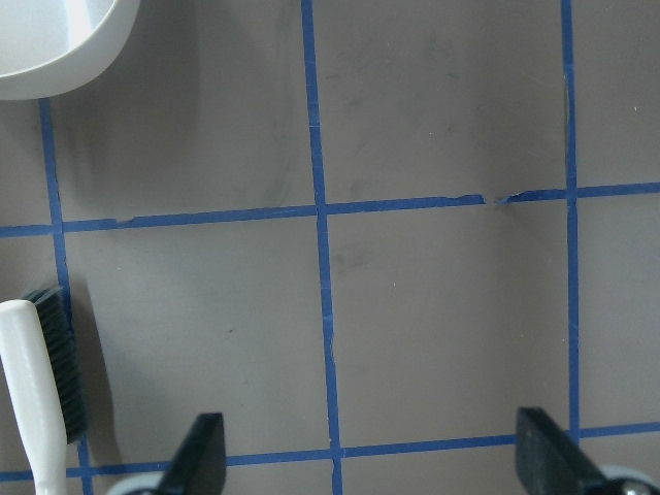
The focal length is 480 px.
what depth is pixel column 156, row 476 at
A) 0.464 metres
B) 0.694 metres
A)
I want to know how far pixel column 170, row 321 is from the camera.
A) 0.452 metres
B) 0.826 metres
A)
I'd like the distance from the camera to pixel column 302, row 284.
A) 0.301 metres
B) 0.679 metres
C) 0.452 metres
C)
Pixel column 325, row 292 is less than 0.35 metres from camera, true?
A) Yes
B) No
B)
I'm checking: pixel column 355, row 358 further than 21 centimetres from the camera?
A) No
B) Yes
B)
